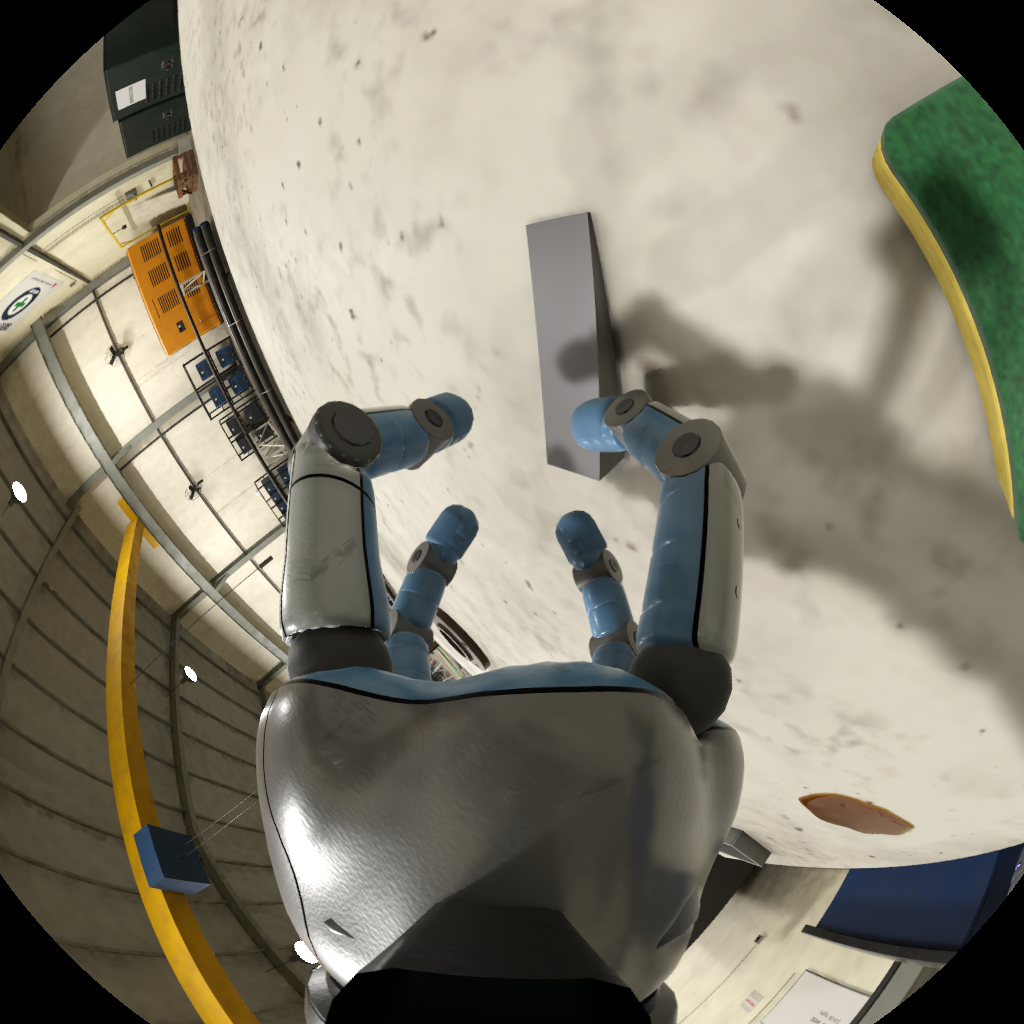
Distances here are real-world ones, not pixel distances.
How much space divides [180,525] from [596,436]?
15.75 m

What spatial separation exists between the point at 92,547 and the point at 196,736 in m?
7.43

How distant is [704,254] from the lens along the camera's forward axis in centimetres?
8.2

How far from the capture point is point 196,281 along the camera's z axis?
6116 mm

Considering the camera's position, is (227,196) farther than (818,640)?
Yes

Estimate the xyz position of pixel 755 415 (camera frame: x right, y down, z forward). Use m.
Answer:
(0.079, -0.031, 0.102)

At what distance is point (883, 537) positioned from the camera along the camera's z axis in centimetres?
8.3

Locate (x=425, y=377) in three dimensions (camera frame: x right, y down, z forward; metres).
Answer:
(-0.057, -0.089, 0.236)

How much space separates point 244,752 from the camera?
10014mm

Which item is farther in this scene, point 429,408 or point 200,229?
point 200,229

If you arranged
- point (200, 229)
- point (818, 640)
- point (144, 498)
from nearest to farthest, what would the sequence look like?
1. point (818, 640)
2. point (200, 229)
3. point (144, 498)

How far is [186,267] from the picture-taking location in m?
5.71

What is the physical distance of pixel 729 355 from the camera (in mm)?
97

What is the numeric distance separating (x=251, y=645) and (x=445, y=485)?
1911.6 centimetres

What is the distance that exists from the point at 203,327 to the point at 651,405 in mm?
11792

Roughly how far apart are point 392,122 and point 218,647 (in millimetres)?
19049

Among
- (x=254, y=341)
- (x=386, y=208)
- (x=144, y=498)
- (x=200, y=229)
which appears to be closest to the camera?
(x=386, y=208)

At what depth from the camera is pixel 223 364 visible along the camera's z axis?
823.0cm

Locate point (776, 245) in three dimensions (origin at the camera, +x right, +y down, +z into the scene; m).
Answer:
(0.070, -0.070, 0.065)

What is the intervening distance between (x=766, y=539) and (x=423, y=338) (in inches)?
8.28

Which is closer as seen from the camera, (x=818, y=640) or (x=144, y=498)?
(x=818, y=640)

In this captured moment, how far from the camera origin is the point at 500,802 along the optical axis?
2.5 centimetres

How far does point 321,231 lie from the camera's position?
0.21 meters
